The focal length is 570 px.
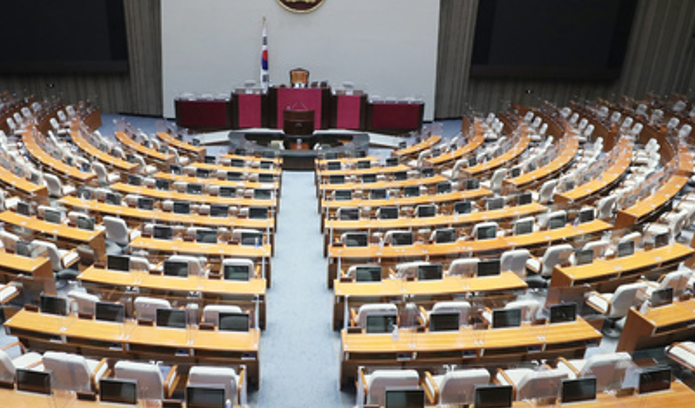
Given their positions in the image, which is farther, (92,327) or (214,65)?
(214,65)

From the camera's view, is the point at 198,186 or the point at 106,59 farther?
the point at 106,59

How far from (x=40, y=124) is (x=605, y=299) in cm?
1724

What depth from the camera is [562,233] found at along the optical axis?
34.3ft

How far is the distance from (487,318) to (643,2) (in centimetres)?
1999

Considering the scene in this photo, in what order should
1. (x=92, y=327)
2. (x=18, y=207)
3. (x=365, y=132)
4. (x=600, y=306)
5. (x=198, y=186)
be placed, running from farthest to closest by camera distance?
(x=365, y=132)
(x=198, y=186)
(x=18, y=207)
(x=600, y=306)
(x=92, y=327)

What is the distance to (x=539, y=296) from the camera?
9.93m

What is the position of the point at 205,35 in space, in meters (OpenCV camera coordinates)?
(-5.57, -6.59, 21.78)

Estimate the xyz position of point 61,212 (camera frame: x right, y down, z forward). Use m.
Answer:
(-5.44, 0.16, 10.40)

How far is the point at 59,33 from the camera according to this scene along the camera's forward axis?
843 inches

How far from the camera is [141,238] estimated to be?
9.69 metres

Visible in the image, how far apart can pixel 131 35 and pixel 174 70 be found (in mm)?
2223

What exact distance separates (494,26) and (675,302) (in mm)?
16517

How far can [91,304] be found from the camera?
7261 mm

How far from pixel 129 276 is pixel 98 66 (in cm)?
1660

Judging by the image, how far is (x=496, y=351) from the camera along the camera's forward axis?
725 cm

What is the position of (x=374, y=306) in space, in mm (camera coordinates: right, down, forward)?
(335, 1338, 7461)

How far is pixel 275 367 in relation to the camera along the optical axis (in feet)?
25.6

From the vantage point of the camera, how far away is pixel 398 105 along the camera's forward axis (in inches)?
827

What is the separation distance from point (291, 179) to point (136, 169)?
4.29 meters

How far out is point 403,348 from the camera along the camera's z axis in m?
6.98

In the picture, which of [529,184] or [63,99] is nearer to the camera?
[529,184]

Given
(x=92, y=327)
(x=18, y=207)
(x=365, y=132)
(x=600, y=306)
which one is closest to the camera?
(x=92, y=327)
